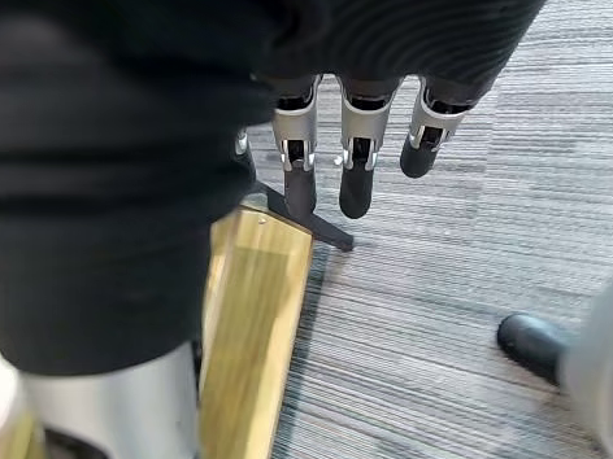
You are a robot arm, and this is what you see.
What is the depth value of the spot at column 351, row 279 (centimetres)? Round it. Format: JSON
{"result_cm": 63}
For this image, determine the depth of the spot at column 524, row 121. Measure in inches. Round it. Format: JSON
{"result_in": 22}
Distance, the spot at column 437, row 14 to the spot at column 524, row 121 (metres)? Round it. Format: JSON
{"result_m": 0.58}
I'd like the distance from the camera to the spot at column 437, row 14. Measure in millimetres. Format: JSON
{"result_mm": 63}
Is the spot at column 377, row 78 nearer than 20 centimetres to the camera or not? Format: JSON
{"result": true}
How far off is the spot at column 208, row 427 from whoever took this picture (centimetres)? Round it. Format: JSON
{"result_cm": 58}
